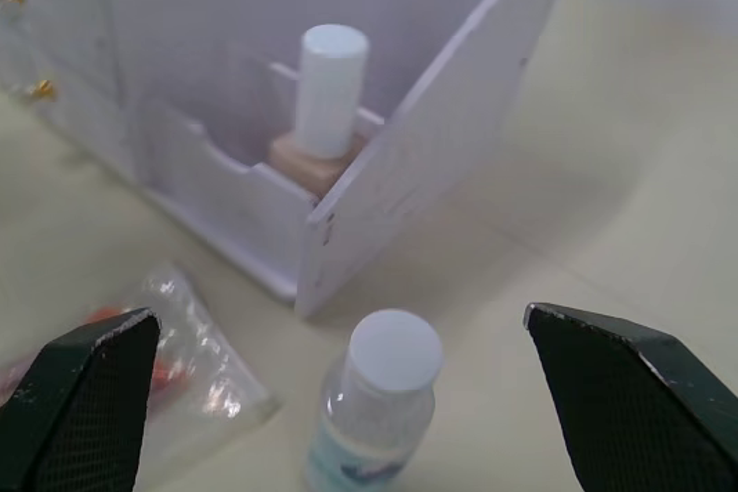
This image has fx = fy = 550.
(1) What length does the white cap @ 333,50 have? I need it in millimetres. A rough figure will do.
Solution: 49 millimetres
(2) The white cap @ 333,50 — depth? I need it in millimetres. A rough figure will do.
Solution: 189 millimetres
